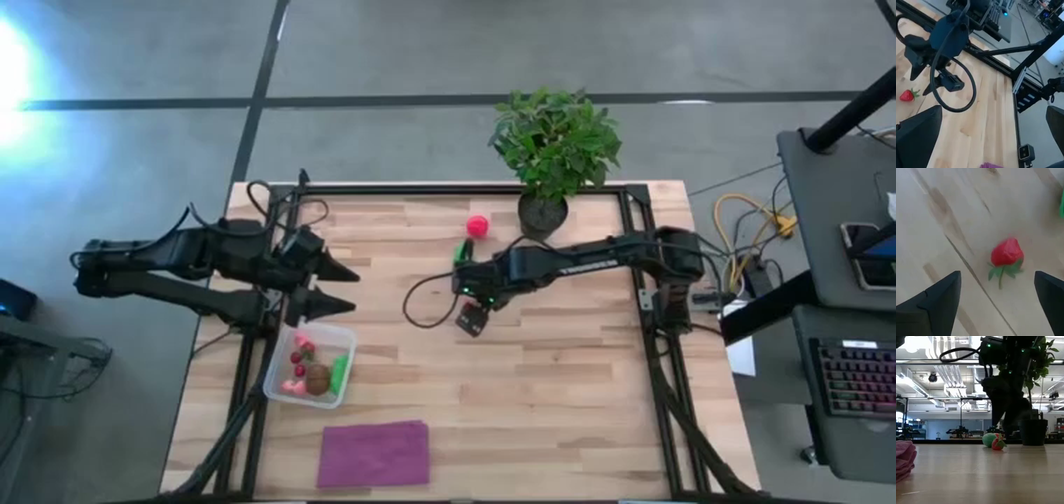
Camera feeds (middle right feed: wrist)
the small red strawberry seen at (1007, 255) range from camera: 5 in.
